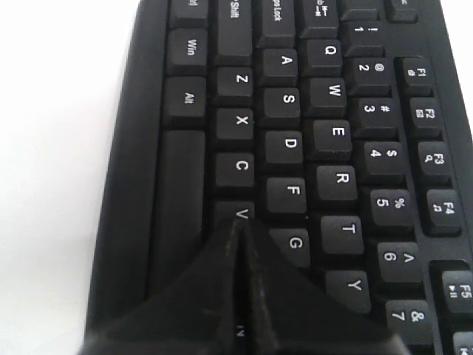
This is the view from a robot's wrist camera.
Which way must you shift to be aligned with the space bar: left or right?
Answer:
Left
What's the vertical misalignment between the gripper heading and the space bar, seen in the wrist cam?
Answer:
1.2 centimetres up
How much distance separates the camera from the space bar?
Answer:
13.1 centimetres
